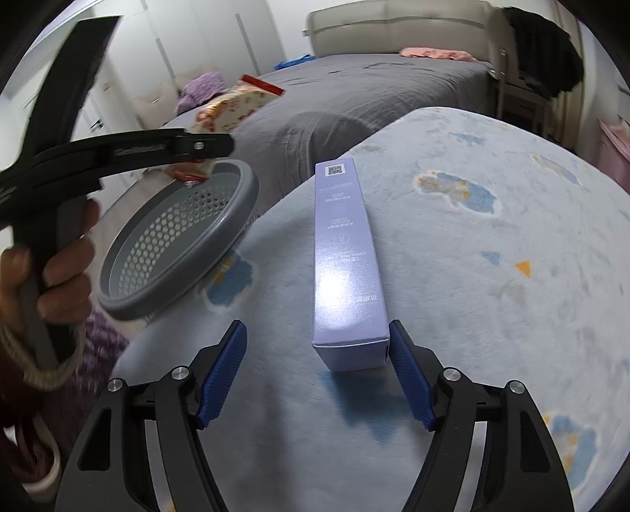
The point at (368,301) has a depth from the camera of 0.103 m.
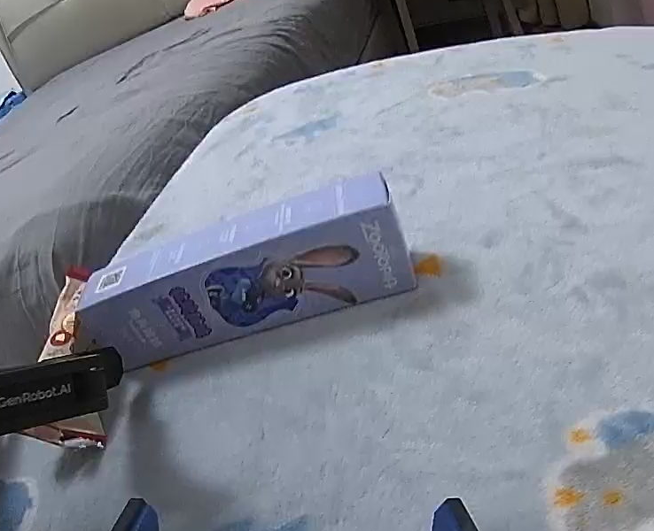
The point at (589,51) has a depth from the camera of 0.412 m.
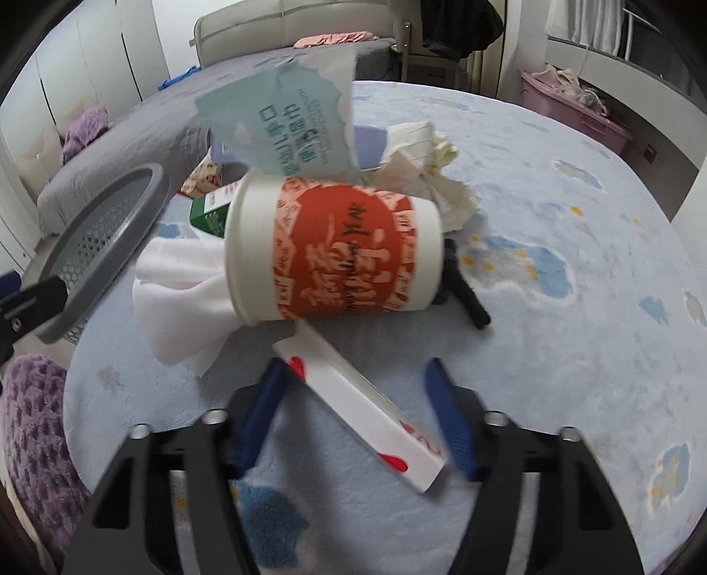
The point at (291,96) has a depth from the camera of 0.089 m.
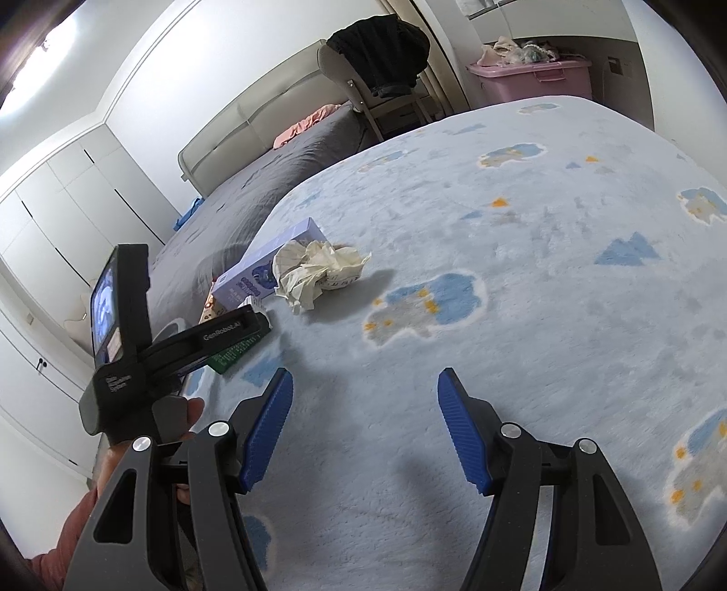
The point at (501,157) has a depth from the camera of 0.264 m.
